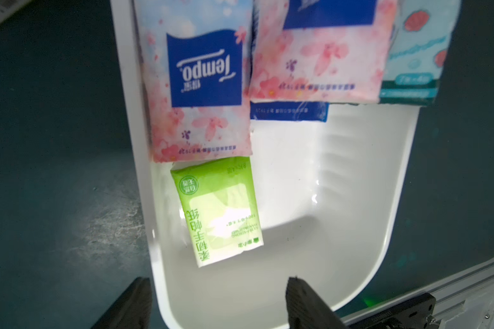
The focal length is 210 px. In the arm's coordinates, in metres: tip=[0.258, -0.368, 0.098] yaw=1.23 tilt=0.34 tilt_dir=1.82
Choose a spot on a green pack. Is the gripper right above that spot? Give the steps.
Green pack: pixel (217, 210)
Going straight down, the gripper lands at: (199, 231)
Offset right in the picture ≈ 0.012 m
Offset up in the picture ≈ 0.014 m
Picture right, in the arm's axes = (cos(yaw), sin(yaw)) = (cos(1.23), sin(1.23)) = (0.334, 0.942)
Picture up, in the arm's axes = (-sin(yaw), cos(yaw)) = (-0.942, 0.334)
Move = offset right · picture right + offset up · picture up = 0.012 · (0.334, 0.942) + 0.014 · (-0.942, 0.334) = (-0.009, 0.016) m
Target = tip + move = (0.258, -0.368) + (-0.009, 0.016) = (0.249, -0.352) m
Length of the move = √((-0.009)² + 0.016²) = 0.018 m
Lined up (within 0.02 m)? 0.018 < 0.02, so yes
